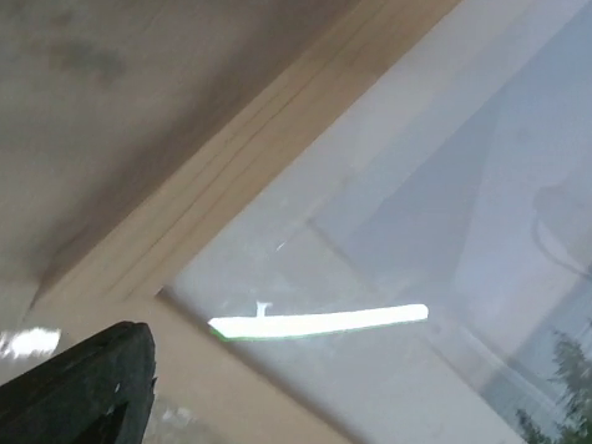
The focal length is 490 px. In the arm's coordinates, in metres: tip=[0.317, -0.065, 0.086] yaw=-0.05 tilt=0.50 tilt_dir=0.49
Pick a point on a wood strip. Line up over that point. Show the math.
Wood strip: at (145, 252)
Going straight down, the gripper lands at: (282, 240)
Gap right in the picture ≈ -0.042 m
Gap up in the picture ≈ 0.002 m
Picture right, in the arm's axes = (cos(yaw), sin(yaw)) = (cos(-0.05), sin(-0.05)) = (0.999, -0.050)
Picture up, in the arm's axes = (-sin(yaw), cos(yaw)) = (0.050, 0.999)
Move = gap right * picture right + gap up * picture up = -0.042 * (0.999, -0.050) + 0.002 * (0.050, 0.999) = (-0.042, 0.004) m
Target = tip + move = (0.317, -0.065) + (-0.042, 0.004) = (0.275, -0.061) m
Length of the move = sqrt((-0.042)^2 + 0.004^2) = 0.042 m
Already lined up (within 0.02 m)? 0.042 >= 0.02, so no
